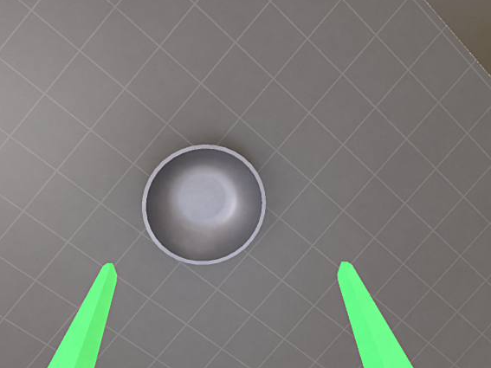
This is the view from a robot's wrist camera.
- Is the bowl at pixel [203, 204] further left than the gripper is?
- Yep
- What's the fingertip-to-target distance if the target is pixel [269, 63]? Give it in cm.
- About 21.6cm
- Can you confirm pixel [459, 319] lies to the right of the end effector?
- Yep
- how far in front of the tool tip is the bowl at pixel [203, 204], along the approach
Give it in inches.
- About 5.6in
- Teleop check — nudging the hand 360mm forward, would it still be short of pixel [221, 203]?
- Nope
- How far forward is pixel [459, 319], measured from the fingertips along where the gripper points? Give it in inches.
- About 4.5in
